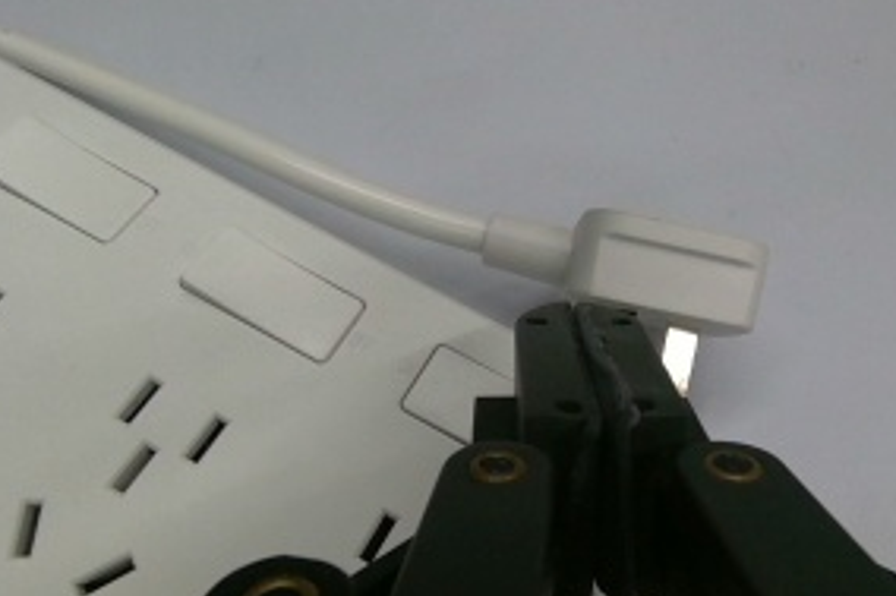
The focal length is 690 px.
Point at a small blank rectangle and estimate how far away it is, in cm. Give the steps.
Location: (241, 275)
Opposite edges: (202, 254), (344, 335)
Span in the image = sqrt((344 - 202)^2 + (335 - 254)^2) = 163 px
Actual span ≈ 3.0 cm
Distance from the camera = focal length * actual span / span in the image = 690 * 3.0 / 163 = 12.7 cm
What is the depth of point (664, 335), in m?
0.13
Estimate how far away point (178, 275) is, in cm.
11.9
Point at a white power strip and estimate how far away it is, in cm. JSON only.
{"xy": [165, 389], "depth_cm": 11.1}
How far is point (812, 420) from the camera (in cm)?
15.3
